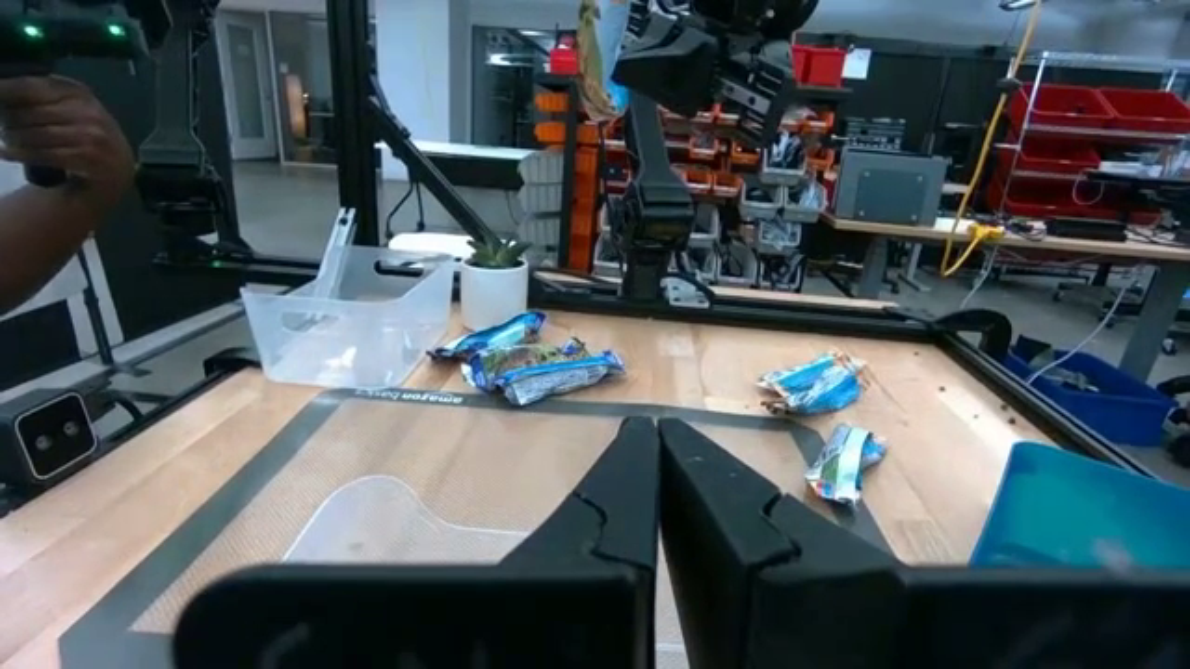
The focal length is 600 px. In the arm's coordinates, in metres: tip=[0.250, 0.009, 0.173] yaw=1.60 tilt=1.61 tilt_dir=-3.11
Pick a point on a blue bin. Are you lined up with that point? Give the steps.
Blue bin: pixel (1084, 513)
Spot straight below the gripper: below the picture
Offset right in the picture ≈ 0.292 m
Offset up in the picture ≈ 0.212 m
Picture right, in the arm's axes = (cos(yaw), sin(yaw)) = (cos(1.60), sin(1.60)) = (-0.029, 1.000)
Picture up, in the arm's axes = (-sin(yaw), cos(yaw)) = (-1.000, -0.029)
Move = offset right × picture right + offset up × picture up = 0.292 × (-0.029, 1.000) + 0.212 × (-1.000, -0.029) = (-0.220, 0.286) m
Target = tip + move = (0.250, 0.009) + (-0.220, 0.286) = (0.030, 0.295) m
Length of the move = √((-0.220)² + 0.286²) = 0.361 m
Lined up (within 0.02 m)? 0.361 ≥ 0.02, so no
